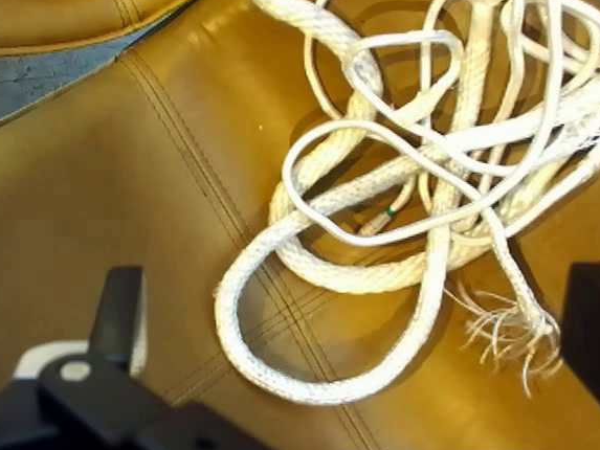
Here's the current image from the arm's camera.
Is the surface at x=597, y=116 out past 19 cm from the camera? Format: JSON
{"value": true}
